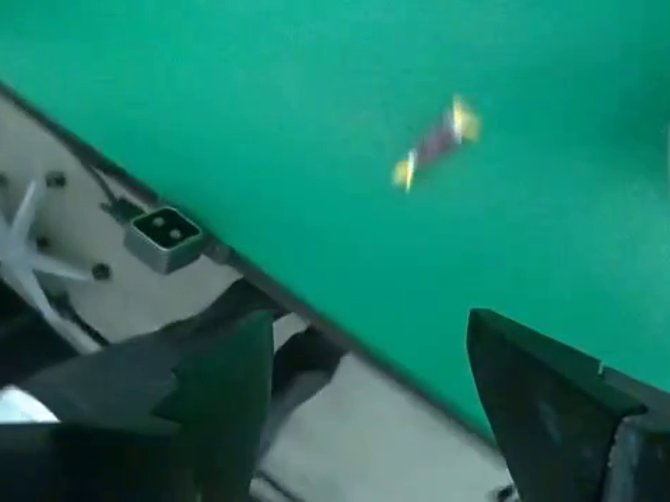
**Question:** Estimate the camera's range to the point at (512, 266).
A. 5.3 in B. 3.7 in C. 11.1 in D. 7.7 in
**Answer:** C.

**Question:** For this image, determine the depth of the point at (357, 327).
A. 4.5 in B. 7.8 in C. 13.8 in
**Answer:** C.

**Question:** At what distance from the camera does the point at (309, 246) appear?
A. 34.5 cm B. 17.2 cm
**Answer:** A.

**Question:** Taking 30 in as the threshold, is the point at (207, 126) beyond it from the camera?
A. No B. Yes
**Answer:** A.

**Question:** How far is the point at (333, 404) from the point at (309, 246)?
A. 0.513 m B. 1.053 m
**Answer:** B.

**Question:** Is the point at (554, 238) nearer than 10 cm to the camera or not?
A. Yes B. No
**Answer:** B.

